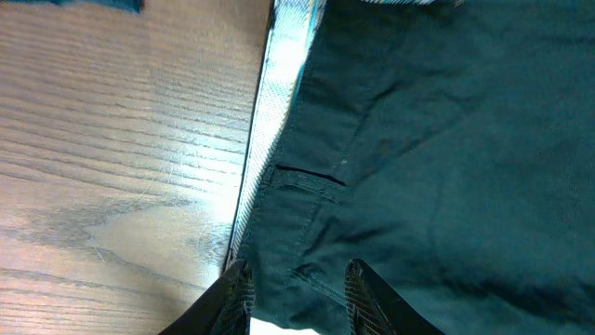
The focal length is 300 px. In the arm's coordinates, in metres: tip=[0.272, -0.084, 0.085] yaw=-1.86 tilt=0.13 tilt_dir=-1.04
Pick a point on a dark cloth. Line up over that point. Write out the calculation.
Dark cloth: at (429, 180)
Where the gripper would land: (284, 167)
Offset right in the picture ≈ 0.094 m
Offset up in the picture ≈ -0.011 m
Picture right, in the arm's axes = (cos(yaw), sin(yaw)) = (cos(-1.86), sin(-1.86)) = (-0.285, -0.958)
Picture up, in the arm's axes = (-sin(yaw), cos(yaw)) = (0.958, -0.285)
Move = offset right * picture right + offset up * picture up = 0.094 * (-0.285, -0.958) + (-0.011) * (0.958, -0.285) = (-0.037, -0.087) m
Goal = tip + move = (0.272, -0.084) + (-0.037, -0.087) = (0.235, -0.171) m
Length of the move = sqrt((-0.037)^2 + (-0.087)^2) = 0.095 m
Lined up to begin with (within 0.02 m)? 0.095 >= 0.02, so no
